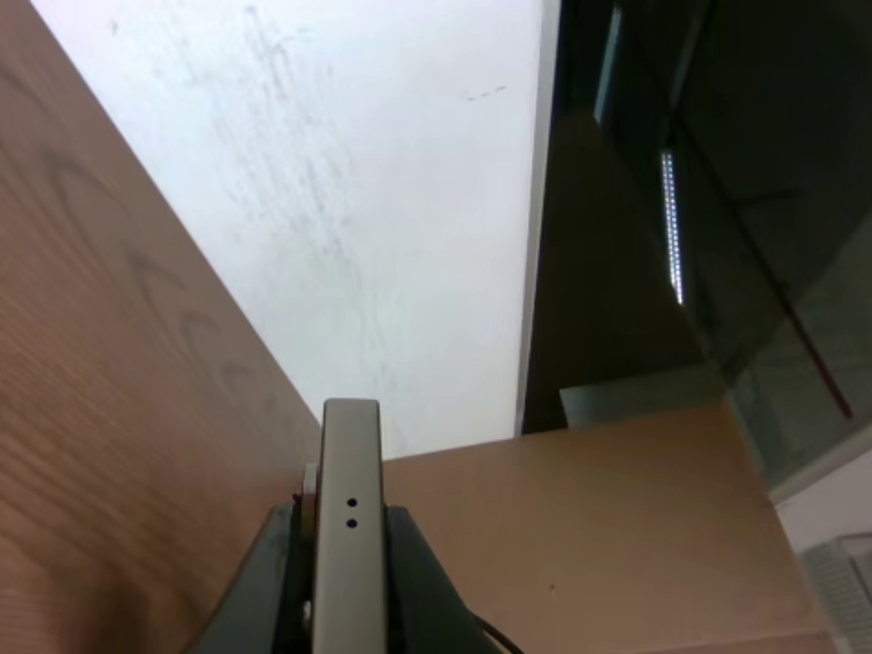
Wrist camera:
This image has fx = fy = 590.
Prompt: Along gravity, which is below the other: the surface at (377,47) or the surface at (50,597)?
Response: the surface at (50,597)

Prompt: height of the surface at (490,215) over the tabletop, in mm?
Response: about 311 millimetres

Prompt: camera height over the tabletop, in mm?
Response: about 227 millimetres

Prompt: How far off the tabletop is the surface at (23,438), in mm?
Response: about 0 millimetres

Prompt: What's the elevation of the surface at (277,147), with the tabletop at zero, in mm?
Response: about 121 millimetres

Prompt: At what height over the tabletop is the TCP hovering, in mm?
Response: about 209 millimetres

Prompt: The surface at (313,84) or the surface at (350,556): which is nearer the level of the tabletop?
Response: the surface at (313,84)

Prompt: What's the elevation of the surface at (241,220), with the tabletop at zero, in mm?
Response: about 57 millimetres

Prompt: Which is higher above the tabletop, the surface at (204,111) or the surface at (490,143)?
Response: the surface at (490,143)

